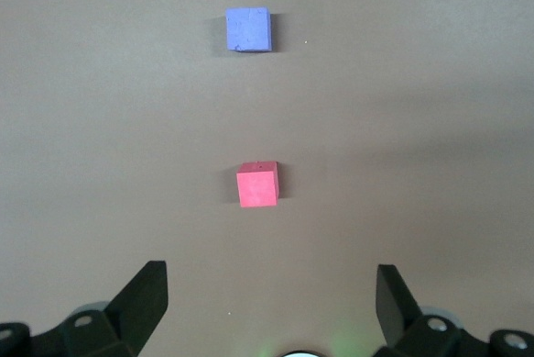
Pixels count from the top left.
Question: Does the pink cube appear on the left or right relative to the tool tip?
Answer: Left, that's it.

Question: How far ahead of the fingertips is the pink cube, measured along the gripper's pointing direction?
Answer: That'd be 0.407 metres.

